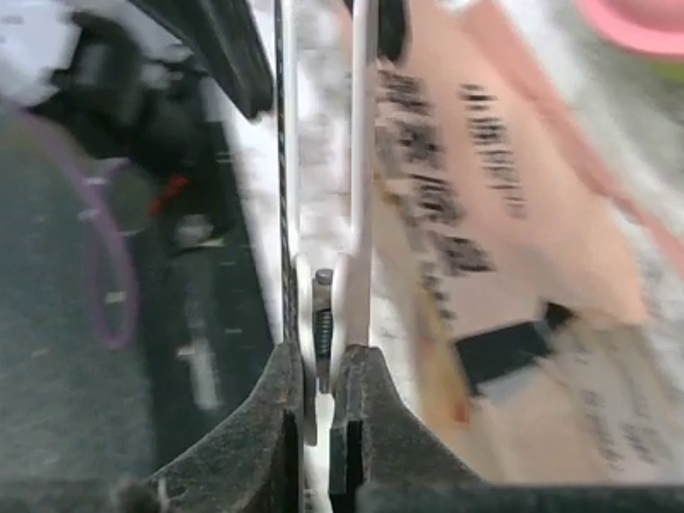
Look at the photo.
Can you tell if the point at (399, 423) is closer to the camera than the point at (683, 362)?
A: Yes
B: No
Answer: A
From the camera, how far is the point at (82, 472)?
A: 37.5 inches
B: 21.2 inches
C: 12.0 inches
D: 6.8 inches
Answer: B
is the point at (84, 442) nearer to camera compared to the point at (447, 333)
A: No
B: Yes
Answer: A
